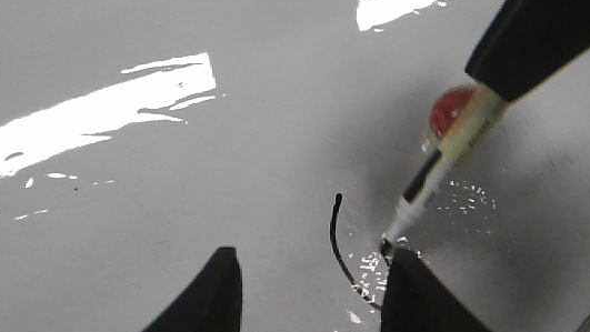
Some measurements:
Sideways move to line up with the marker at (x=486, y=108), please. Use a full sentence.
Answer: To line the gripper up with the marker at (x=486, y=108), it needs to move 7.5 cm right.
